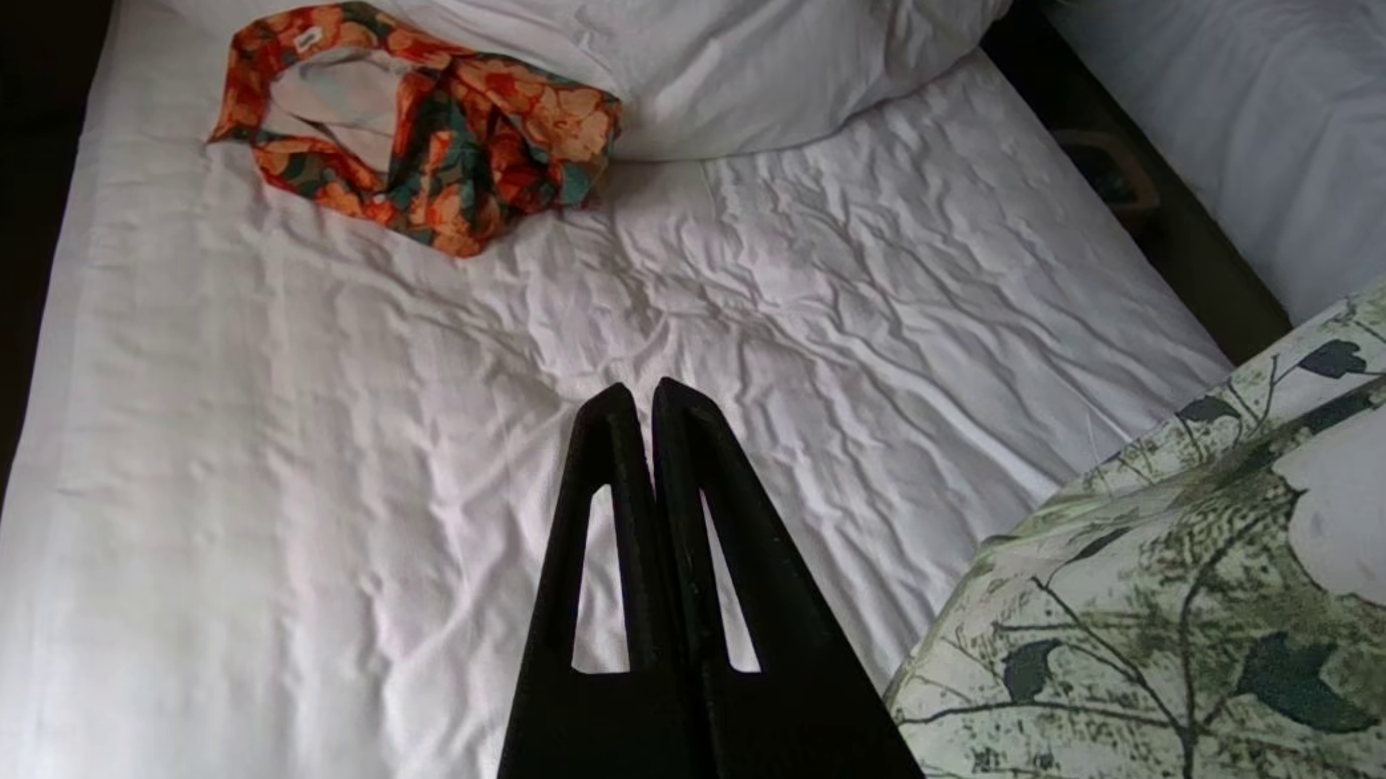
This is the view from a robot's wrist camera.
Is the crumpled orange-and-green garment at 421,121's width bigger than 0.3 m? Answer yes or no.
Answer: No.
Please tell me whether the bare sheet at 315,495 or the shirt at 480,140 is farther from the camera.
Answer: The farther one is the shirt.
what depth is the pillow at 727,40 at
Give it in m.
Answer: Approximately 0.913 m.
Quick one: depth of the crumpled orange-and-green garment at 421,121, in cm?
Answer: It's 85.5 cm away.
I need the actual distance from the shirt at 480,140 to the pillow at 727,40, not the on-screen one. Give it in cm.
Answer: The distance is about 29.6 cm.
